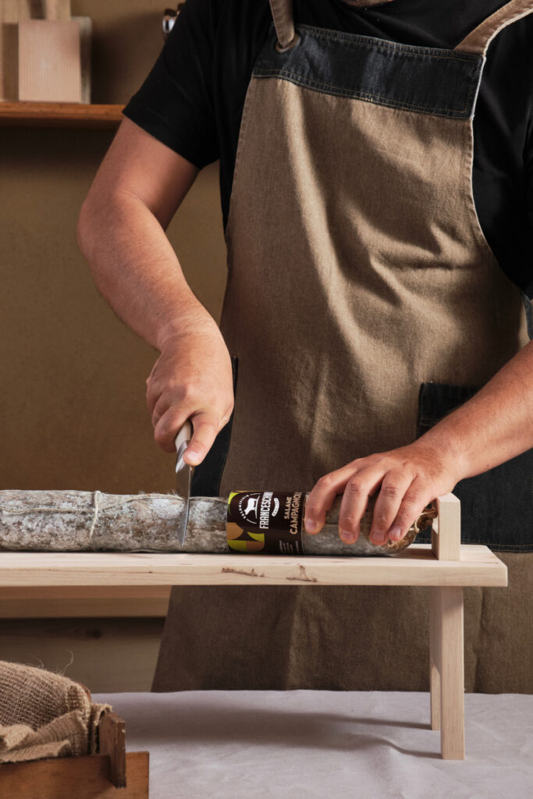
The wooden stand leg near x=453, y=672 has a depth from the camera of 4 ft.
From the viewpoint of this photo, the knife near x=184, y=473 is 5 ft away.
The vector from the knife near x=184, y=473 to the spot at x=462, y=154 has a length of 2 ft.
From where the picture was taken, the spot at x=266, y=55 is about 6 ft away.
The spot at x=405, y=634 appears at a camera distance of 5 ft.
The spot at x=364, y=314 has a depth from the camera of 6 ft.
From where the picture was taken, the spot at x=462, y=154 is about 6 ft away.
